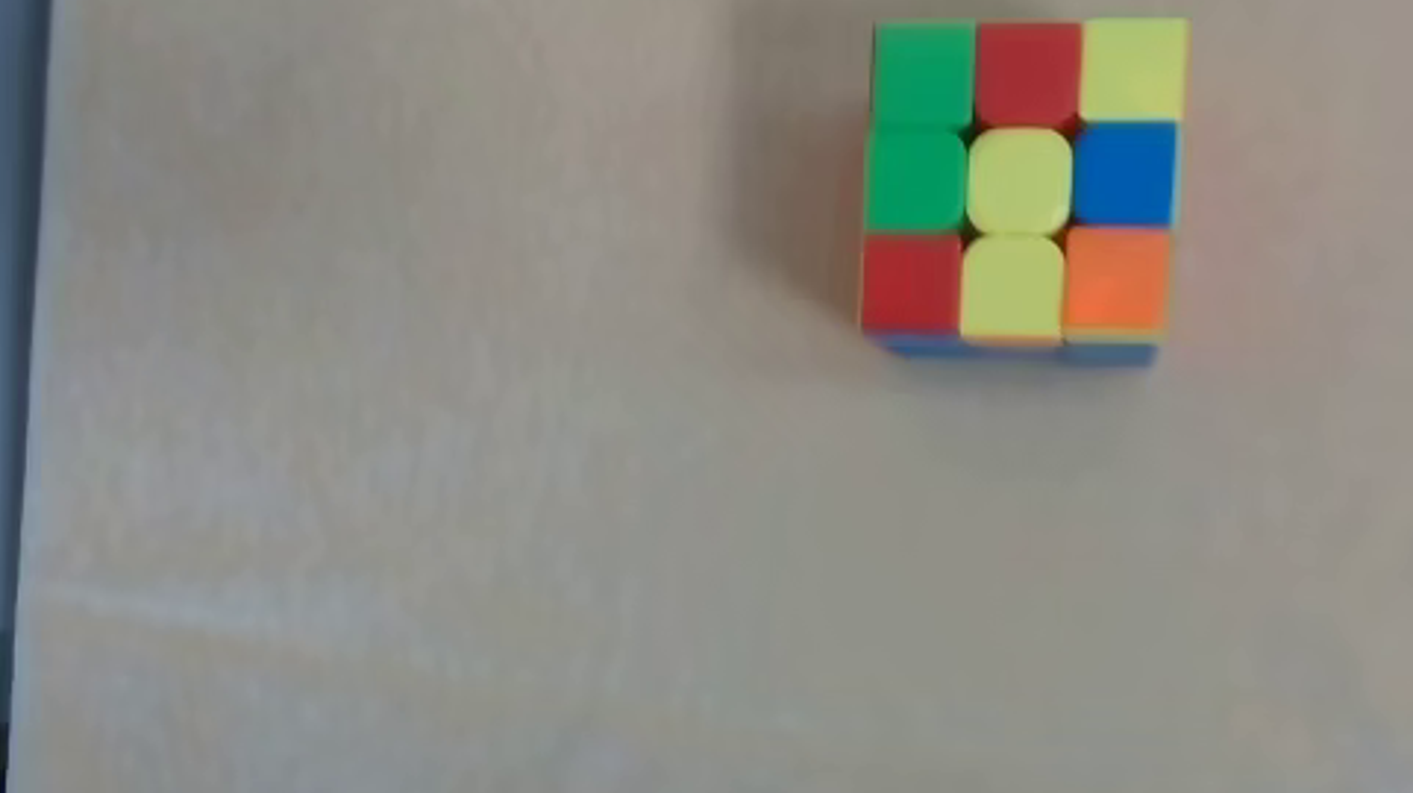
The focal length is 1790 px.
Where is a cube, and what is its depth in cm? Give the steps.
Pixel: (1023, 157)
Edges: (866, 177), (1177, 195)
Size in the image = sqrt((1177 - 866)^2 + (195 - 177)^2) = 312 px
Real size ≈ 5.5 cm
Distance = focal length * real size / size in the image = 1790 * 5.5 / 312 = 31.6 cm
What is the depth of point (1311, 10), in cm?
36.4
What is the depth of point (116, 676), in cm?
41.4
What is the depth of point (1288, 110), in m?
0.366
